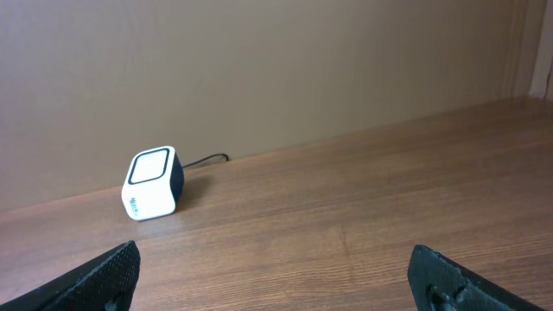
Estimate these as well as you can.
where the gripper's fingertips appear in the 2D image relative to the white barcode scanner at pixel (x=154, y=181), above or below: below
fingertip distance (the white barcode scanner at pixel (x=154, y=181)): 43.9cm
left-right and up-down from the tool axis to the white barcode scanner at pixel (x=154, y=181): left 20.9cm, then down 17.2cm
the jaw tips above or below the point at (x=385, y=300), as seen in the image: above
